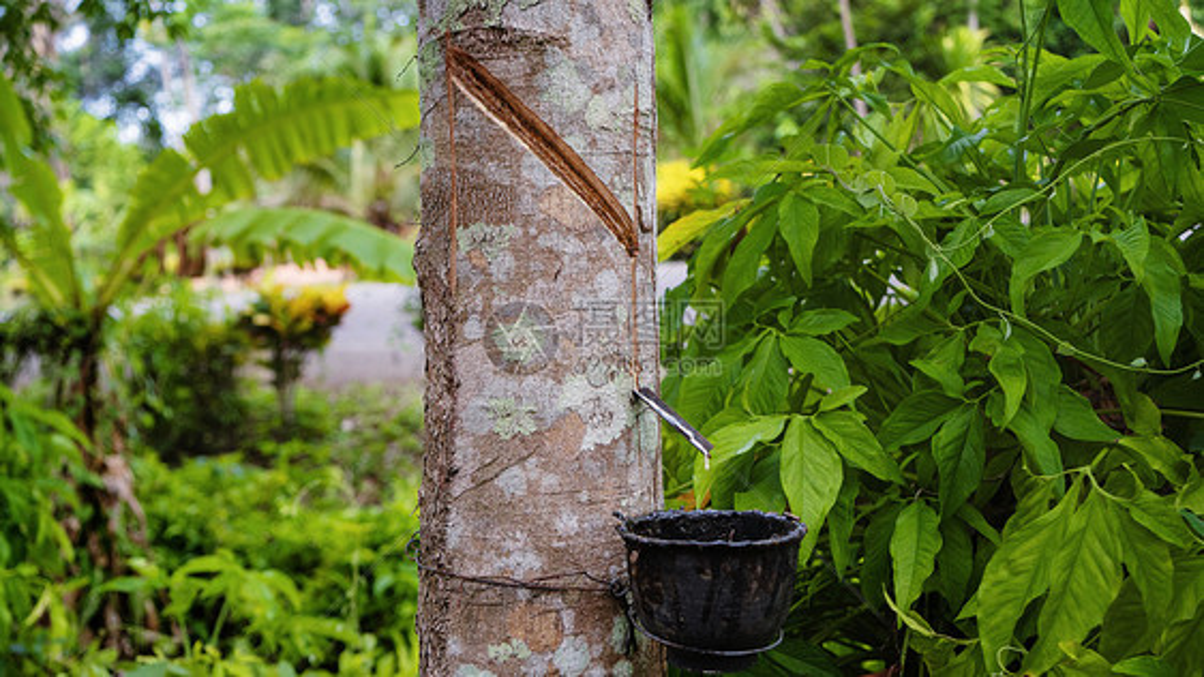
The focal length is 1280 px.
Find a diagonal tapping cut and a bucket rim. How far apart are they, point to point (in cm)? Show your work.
Diagonal tapping cut: pixel (540, 142), depth ≈ 101.0 cm
Bucket rim: pixel (712, 543), depth ≈ 93.1 cm
Difference across the image ≈ 33.0 cm
Depth difference = 101.0 - 93.1 = 7.9 cm
Straight-line distance = sqrt(difference across the image^2 + depth difference^2) = sqrt(33.0^2 + 7.9^2) = 33.9 cm
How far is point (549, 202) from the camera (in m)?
1.010
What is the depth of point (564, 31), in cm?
101.3
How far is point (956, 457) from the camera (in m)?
1.036
